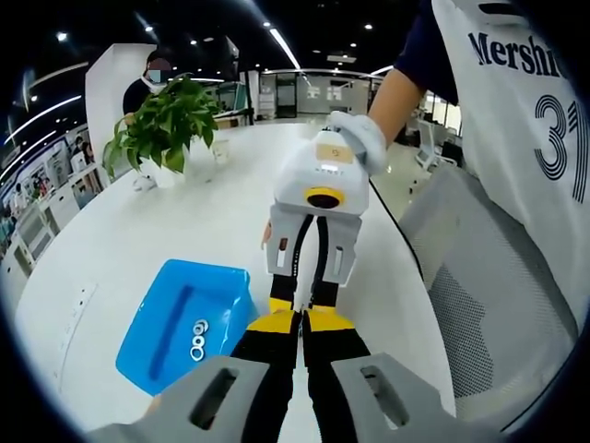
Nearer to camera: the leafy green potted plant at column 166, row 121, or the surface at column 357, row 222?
When the leafy green potted plant at column 166, row 121 and the surface at column 357, row 222 are compared by distance to the camera, the closer is the surface at column 357, row 222.
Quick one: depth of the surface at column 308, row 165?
The photo places the surface at column 308, row 165 at a depth of 12.3 cm.
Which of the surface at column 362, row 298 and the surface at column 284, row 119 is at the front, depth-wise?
Checking the surface at column 362, row 298 against the surface at column 284, row 119, the one with less depth is the surface at column 362, row 298.
